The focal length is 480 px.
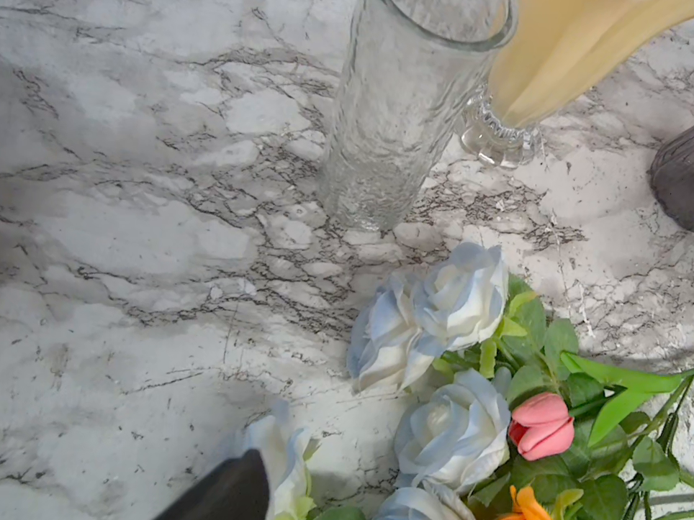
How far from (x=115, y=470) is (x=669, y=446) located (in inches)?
13.74

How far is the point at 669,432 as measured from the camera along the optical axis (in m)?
0.326

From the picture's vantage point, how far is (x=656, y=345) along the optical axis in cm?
38.2

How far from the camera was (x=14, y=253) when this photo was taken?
34.8cm

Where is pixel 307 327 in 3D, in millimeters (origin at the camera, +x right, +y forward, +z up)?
(-22, 352, -41)

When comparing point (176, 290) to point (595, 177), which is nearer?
point (176, 290)

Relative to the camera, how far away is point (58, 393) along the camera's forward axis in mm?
326

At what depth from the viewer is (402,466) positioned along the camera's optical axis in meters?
0.297

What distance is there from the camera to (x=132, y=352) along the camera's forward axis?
33.6cm

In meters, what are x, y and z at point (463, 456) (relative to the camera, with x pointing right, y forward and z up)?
(0.064, 0.266, -0.099)

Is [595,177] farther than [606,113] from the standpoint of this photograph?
No

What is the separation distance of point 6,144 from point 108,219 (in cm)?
7.4

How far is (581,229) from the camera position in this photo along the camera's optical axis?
41.2 cm

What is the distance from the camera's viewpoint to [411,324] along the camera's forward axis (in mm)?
295

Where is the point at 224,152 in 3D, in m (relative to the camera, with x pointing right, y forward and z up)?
(-0.083, 0.387, 0.075)

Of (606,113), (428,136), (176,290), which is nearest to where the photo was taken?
(428,136)

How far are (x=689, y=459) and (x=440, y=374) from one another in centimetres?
22.5

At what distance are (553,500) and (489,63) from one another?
8.96 inches

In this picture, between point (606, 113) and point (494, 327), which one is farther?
point (606, 113)

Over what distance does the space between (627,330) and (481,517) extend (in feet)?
0.712

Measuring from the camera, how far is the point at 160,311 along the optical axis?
1.136ft

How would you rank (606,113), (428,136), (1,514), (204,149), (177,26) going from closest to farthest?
(428,136) < (1,514) < (204,149) < (177,26) < (606,113)

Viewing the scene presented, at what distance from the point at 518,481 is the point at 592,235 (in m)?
0.233
